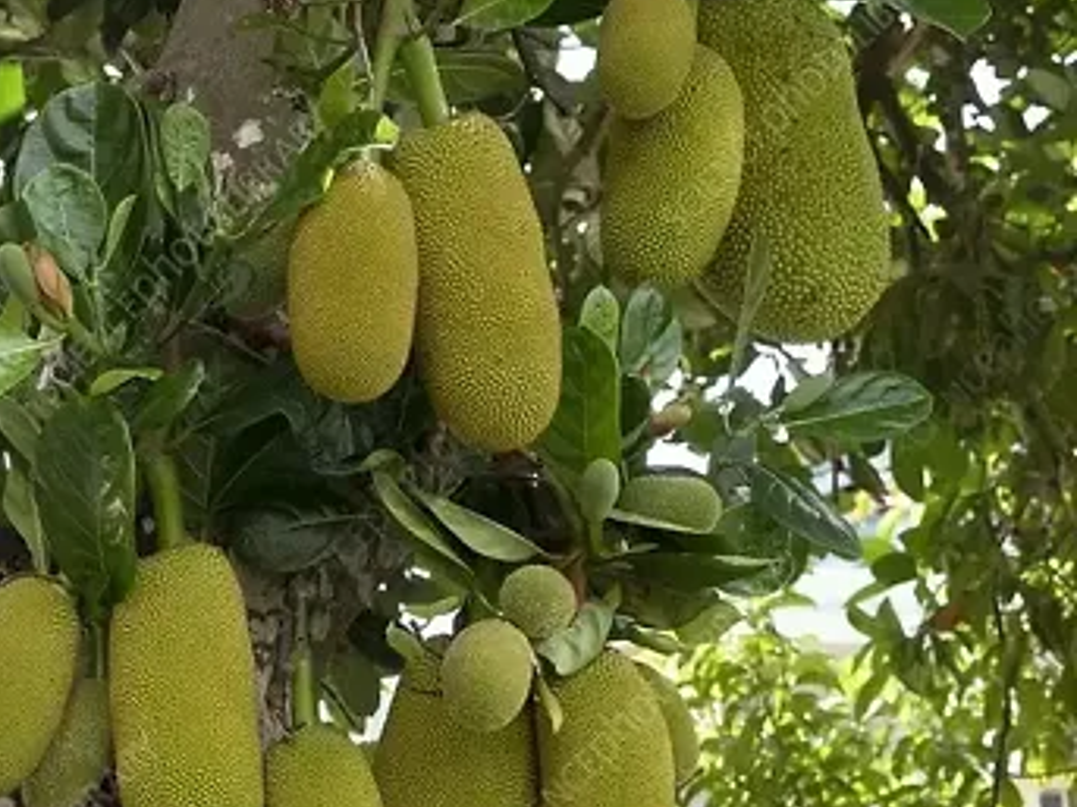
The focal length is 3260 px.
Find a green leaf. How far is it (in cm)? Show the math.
Position in the image: (89, 497)
Endpoints: (80, 400), (98, 610)
Size in pixels = √((98 - 80)² + (610 - 400)²) = 211 px
Real size ≈ 14.4 cm
Depth = focal length · real size / size in pixels = 3260 · 14.4 / 211 = 222.5 cm
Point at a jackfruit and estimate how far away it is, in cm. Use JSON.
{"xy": [799, 171], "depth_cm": 253.9}
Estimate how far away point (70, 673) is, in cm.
223.3
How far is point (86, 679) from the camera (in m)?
2.271
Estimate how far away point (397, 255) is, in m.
2.221
